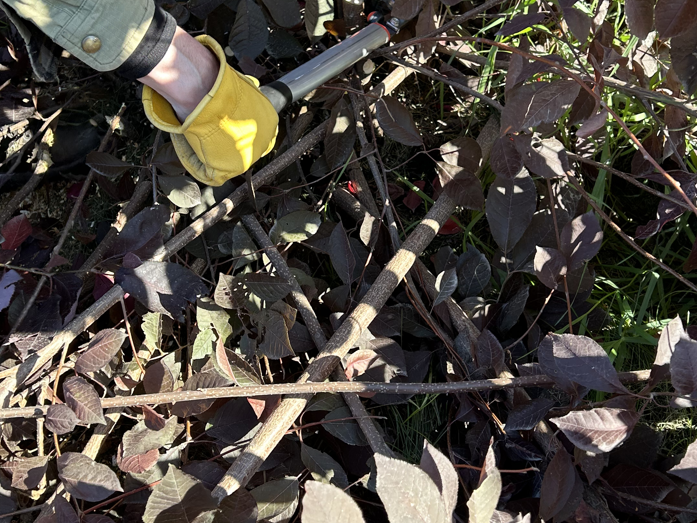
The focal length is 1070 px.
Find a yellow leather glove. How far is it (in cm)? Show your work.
Position in the image: (218, 124)
Opposite edges: (149, 120), (276, 128)
Apparent size = sqrt((276 - 149)^2 + (128 - 120)^2) = 127 px
Real size: about 10.6 cm
Depth = focal length * real size / apparent size = 1070 * 10.6 / 127 = 89.3 cm
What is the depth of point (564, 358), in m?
0.669
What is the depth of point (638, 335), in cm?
88.9
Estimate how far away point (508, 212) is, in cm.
83.9
